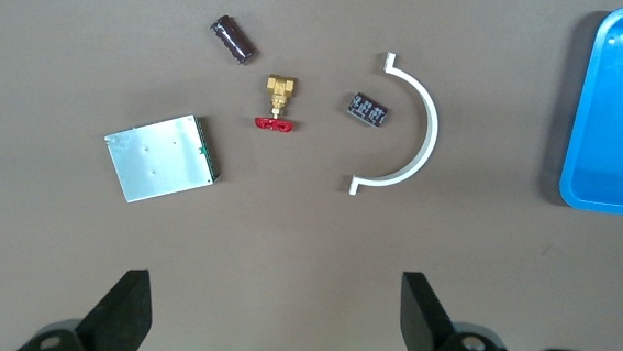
**Question:** wrist cam: the dark cylindrical capacitor above or below the jaws' center line, how far
Measure in cm.
**Answer:** 16.3 cm up.

**Question:** Is the dark cylindrical capacitor leftward or rightward of the gripper?
**Answer:** Left.

**Question:** depth from camera for the dark cylindrical capacitor
Measure in cm.
**Answer:** 55.4 cm.

